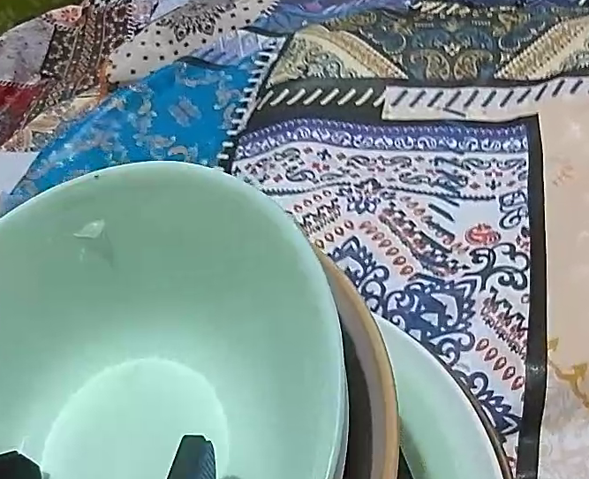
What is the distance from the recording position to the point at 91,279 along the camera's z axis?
15.5 cm

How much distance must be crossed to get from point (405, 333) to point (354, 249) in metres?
0.057

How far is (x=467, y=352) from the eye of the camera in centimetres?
18.0

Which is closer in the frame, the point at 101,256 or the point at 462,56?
the point at 101,256

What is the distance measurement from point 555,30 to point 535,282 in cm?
18.0

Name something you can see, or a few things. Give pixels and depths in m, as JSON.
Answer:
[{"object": "pale green bowl", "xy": [440, 428], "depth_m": 0.149}, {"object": "brown-rimmed bowl", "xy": [375, 444], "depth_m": 0.090}]

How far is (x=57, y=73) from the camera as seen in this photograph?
94.0cm

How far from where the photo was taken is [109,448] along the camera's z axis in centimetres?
14.1

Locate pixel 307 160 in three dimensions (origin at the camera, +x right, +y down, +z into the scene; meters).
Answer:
(0.007, -0.040, 0.275)

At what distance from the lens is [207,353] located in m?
0.144

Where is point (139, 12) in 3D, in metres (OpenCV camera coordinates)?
(-0.282, -0.431, 0.932)

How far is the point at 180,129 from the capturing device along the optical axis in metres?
0.365

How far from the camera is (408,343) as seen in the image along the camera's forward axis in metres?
0.170

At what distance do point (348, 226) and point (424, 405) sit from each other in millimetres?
96

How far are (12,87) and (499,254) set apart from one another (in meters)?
0.998

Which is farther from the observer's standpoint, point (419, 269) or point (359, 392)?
point (419, 269)

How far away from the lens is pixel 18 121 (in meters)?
0.870

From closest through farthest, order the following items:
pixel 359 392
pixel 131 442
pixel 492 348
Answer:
pixel 359 392 → pixel 131 442 → pixel 492 348
